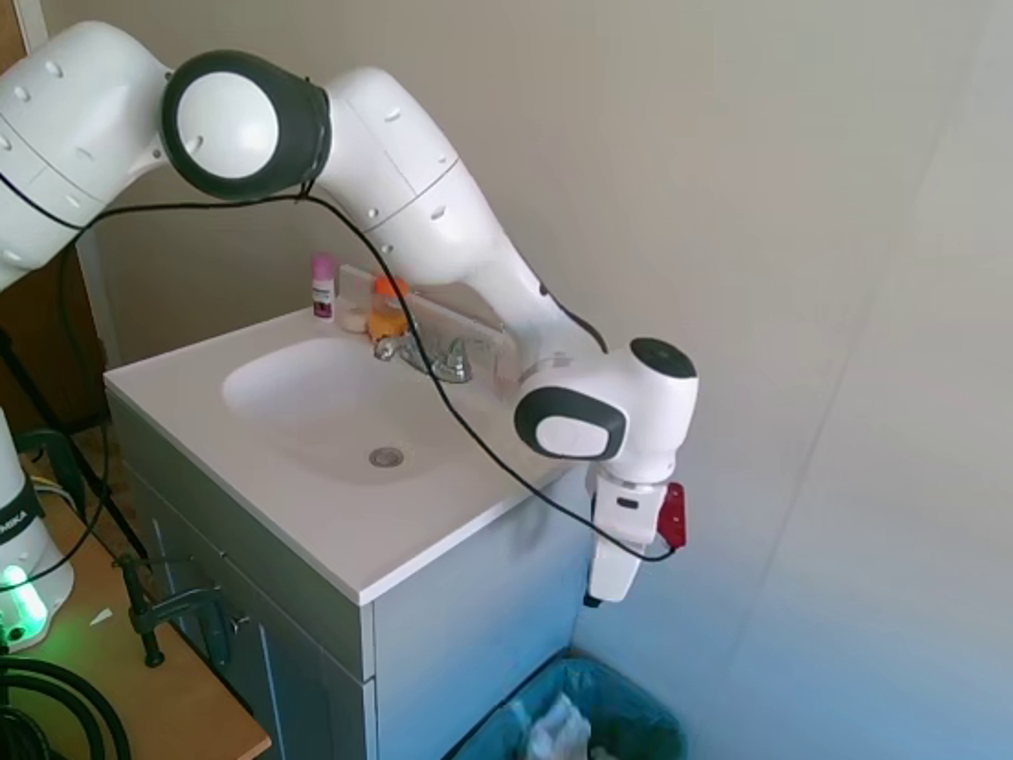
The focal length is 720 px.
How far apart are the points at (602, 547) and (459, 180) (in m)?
0.379
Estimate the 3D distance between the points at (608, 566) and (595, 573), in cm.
1.6
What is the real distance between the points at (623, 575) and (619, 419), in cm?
16.6
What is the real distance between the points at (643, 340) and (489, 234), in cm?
18.6
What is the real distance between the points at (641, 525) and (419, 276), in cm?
32.5
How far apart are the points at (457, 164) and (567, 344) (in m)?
0.233
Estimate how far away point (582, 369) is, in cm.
68.8
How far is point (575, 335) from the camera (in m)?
0.764
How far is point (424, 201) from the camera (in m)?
0.568
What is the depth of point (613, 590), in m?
0.741
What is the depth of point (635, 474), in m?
0.725
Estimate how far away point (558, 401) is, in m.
0.676
